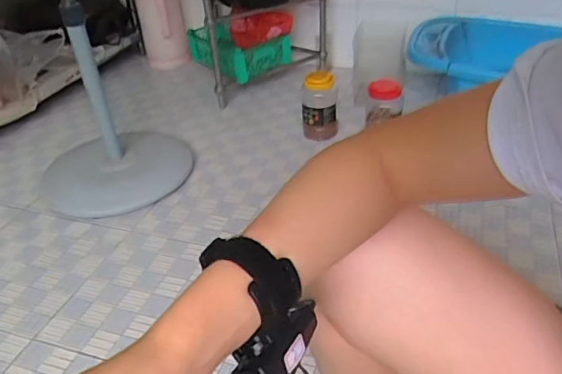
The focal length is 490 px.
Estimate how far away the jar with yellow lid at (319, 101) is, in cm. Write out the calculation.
Opposite edges: (318, 69), (320, 141)
Real size: about 20.3 cm
Apparent size = sqrt((320 - 318)^2 + (141 - 69)^2) = 72 px
Depth = focal length * real size / apparent size = 490 * 20.3 / 72 = 138.2 cm
